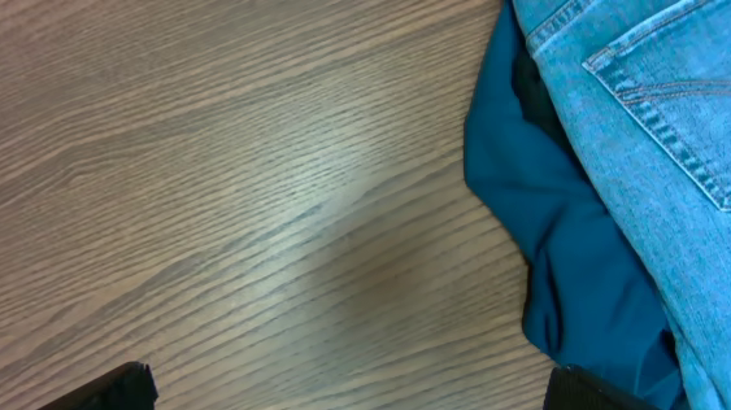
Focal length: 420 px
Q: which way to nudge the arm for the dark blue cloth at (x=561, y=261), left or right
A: right
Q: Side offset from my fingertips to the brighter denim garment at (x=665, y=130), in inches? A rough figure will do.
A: right: 7 inches
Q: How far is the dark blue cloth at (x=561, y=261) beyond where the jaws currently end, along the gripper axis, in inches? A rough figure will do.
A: roughly 7 inches
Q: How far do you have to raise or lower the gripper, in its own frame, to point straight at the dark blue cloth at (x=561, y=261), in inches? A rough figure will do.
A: down: 2 inches
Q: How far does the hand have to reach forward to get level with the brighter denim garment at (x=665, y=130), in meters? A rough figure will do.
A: roughly 0.18 meters
